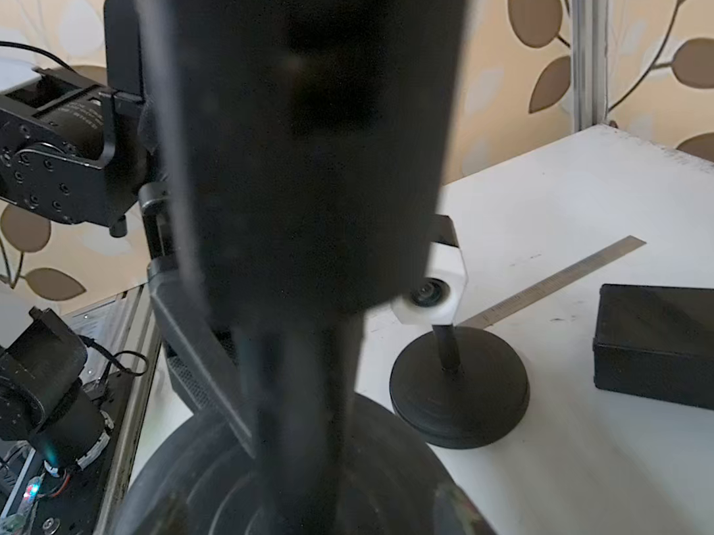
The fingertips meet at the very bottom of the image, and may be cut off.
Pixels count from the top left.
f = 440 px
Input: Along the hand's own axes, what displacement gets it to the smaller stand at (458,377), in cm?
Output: 12.8 cm right; 15.9 cm down; 23.4 cm forward
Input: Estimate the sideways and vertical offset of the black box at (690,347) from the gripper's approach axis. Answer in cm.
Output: 25.5 cm right; 9.0 cm down
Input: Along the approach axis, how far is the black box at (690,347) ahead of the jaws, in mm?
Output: 179 mm
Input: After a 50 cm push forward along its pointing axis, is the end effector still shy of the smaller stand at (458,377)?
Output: no
